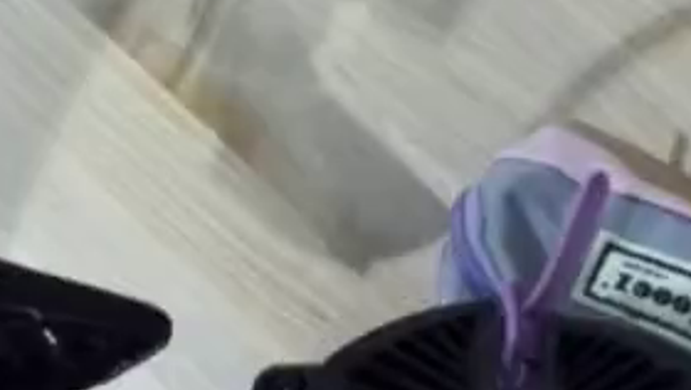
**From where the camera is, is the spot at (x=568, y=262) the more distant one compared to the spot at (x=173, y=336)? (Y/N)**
N

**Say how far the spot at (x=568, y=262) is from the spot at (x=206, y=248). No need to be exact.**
6 inches

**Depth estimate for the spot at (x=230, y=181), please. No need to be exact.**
13 inches

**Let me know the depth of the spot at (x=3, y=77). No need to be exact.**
14 inches

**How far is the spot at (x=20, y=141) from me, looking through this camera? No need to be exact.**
14 inches

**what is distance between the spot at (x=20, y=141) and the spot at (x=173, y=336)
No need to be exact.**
4 inches

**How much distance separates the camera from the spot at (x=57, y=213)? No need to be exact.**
14 inches

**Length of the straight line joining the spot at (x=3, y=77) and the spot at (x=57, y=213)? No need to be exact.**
2 inches

